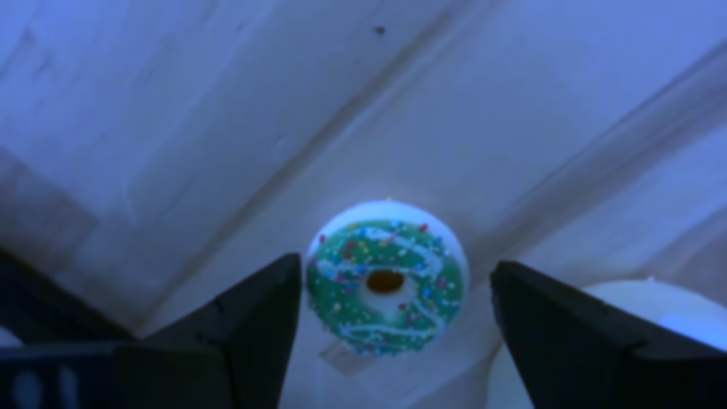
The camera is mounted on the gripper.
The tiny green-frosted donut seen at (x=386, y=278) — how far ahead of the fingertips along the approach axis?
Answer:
0.8 cm in the pointing direction.
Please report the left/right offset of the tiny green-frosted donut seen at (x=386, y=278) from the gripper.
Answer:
About 0.4 cm to the left, I think.
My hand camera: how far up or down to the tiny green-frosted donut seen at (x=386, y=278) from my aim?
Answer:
Approximately 0.7 cm down.
